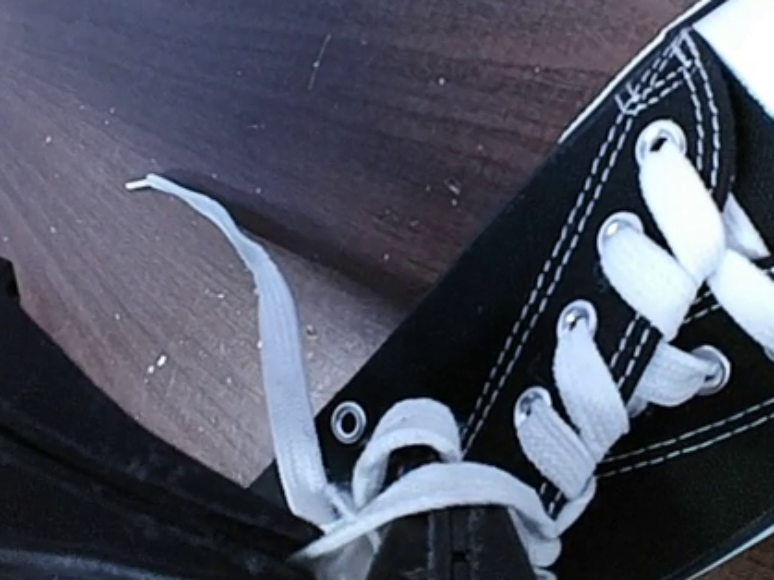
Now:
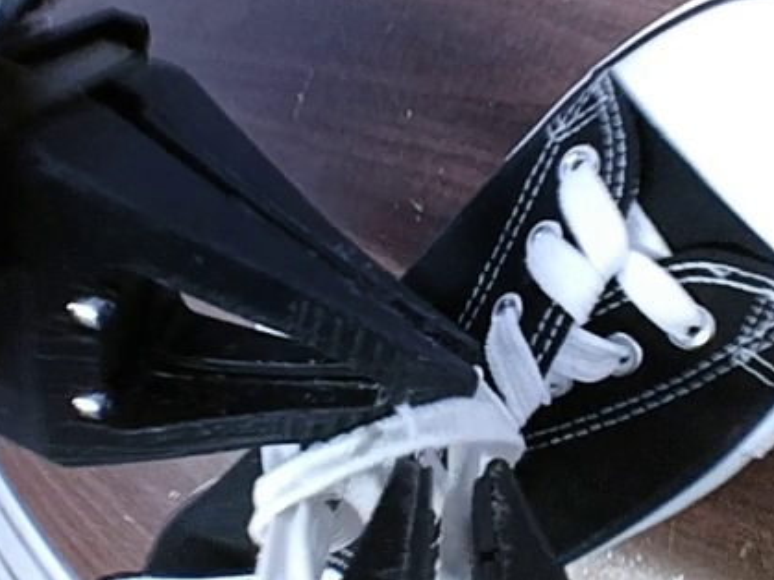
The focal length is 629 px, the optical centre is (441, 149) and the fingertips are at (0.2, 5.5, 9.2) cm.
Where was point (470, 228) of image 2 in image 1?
[524, 217]
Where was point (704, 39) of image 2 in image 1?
out of view
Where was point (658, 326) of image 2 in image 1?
[754, 338]
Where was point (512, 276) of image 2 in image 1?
[580, 279]
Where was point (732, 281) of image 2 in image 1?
out of view
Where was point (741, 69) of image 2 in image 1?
out of view
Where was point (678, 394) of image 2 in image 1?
[771, 416]
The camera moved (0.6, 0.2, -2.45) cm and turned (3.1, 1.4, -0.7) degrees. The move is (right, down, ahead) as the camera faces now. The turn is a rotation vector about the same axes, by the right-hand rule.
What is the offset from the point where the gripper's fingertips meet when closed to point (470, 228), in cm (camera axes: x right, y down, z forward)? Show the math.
In image 1: (524, 217)
Lens distortion: small
Corrected for the turn = (524, 217) rotated by (-3.1, -1.4, 0.7) degrees = (508, 252)
Disparity in x = 508 - 470 = 38 px
Pixels from centre = 508 - 441 = 67 px
Depth = (focal length * move right - pixels from centre * move ahead) / disparity = (629 * 0.6 - 67 * (-2.45)) / 38 = (377.4 - (-164.15)) / 38 = 541.55 / 38 = 14.3 cm
Right of the camera = (x - centre x) * depth / focal length = (470 - 441) * 14.3 / 629 = 0.7 cm
Down from the camera = (y - centre y) * depth / focal length = (228 - 149) * 14.3 / 629 = 1.8 cm
Offset = (right, down, depth) - fingertips = (0.7, 1.8, 14.3) - (0.2, 5.5, 9.2) = (0.5, -3.7, 5.1) cm
Between the fingers? no
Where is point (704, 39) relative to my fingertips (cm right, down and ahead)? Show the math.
In image 1: out of view, so can't triangulate
Depth by eye ~ 12.4 cm
Right of the camera ~ 5.6 cm
Down from the camera ~ -2.3 cm
Offset = (right, down, depth) - fingertips = (5.6, -2.3, 12.4) - (0.2, 5.5, 9.2) = (5.4, -7.8, 3.2) cm
Between the fingers? no
